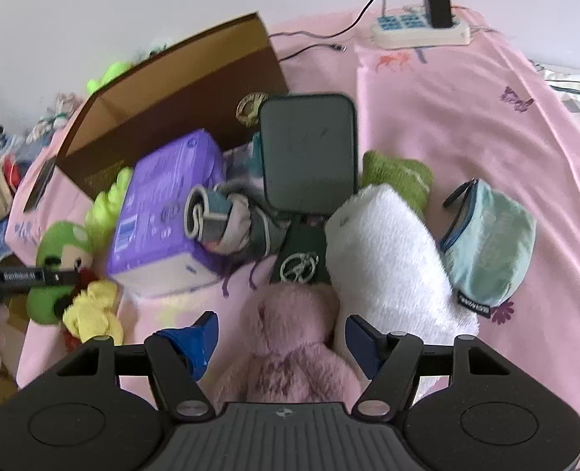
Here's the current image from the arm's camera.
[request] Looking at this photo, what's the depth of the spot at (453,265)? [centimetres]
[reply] Roughly 18.4 centimetres.
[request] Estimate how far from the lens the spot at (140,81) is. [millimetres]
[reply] About 438 millimetres.
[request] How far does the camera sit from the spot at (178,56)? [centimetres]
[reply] Roughly 41.7 centimetres from the viewpoint.
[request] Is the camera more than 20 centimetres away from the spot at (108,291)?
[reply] yes
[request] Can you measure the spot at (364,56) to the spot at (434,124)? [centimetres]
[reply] Straight line: 19.5 centimetres.
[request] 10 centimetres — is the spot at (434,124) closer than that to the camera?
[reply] no
